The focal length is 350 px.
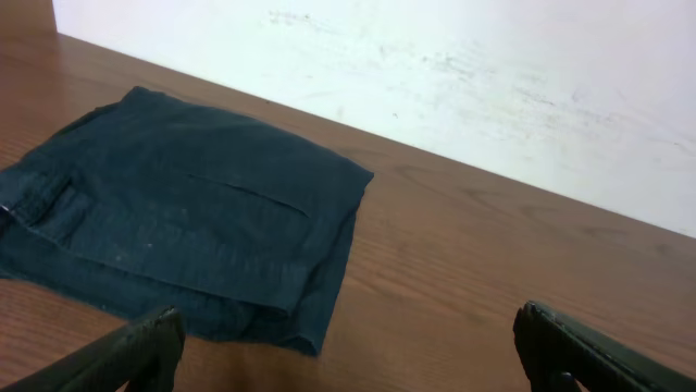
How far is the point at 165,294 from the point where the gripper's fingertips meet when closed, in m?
0.186

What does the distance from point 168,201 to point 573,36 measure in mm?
541

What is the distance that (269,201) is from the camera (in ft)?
1.001

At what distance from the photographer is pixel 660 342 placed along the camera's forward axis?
36.9cm

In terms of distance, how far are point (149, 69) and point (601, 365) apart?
650mm

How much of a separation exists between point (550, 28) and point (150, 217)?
53.3 cm

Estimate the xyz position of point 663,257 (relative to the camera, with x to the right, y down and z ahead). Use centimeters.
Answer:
(47.5, 9.1, 52.8)

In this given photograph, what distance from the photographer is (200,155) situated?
0.317 metres

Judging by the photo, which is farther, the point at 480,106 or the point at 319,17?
the point at 480,106

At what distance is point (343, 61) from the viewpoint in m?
0.527

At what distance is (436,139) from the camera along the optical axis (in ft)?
1.897

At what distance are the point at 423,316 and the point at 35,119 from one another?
17.61 inches

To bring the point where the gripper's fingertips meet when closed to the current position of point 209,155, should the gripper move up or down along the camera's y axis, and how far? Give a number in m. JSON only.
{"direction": "up", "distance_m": 0.072}

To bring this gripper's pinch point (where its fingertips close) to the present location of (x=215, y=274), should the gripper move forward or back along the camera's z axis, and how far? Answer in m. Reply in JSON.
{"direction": "forward", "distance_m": 0.149}

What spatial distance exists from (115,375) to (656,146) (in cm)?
71.9

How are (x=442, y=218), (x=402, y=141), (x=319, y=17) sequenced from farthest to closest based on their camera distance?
1. (x=402, y=141)
2. (x=319, y=17)
3. (x=442, y=218)

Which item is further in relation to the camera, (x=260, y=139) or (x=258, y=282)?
(x=260, y=139)

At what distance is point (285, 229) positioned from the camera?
295 millimetres

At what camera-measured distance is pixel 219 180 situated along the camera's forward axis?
30.2 cm

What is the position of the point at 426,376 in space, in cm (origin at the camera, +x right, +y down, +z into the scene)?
(5.7, 13.3, 26.1)

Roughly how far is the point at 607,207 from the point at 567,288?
12.05 inches

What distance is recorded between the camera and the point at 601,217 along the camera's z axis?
22.83 inches

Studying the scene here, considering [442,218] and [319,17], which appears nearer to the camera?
[442,218]

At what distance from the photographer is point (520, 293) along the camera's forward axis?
36.8 centimetres

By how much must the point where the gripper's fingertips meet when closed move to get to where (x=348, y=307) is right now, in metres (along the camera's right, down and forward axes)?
(0.000, 0.057, 0.196)

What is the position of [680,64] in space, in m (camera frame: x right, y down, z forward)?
(0.457, -0.183, 0.484)

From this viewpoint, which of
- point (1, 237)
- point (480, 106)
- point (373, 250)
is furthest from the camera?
point (480, 106)
